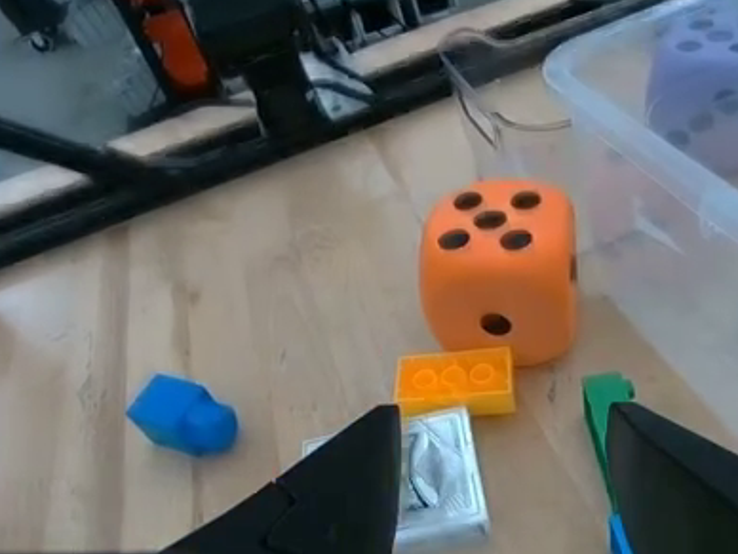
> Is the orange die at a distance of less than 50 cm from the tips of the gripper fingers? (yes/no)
Yes
